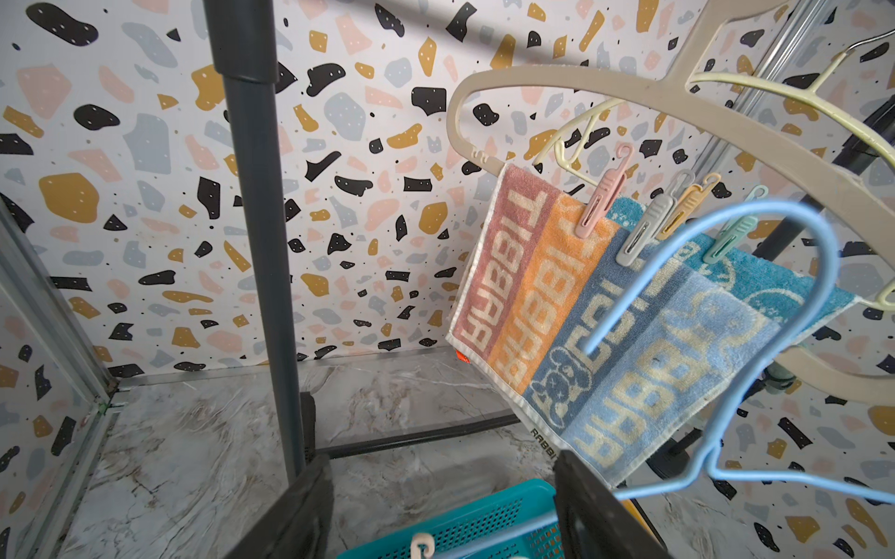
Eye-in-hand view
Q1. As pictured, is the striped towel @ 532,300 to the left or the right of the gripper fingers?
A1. right

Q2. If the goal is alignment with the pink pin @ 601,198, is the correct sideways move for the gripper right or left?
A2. right

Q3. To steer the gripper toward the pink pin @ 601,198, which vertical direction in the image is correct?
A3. up

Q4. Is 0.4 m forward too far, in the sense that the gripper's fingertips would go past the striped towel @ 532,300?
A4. yes

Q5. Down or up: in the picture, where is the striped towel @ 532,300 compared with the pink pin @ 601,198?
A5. down

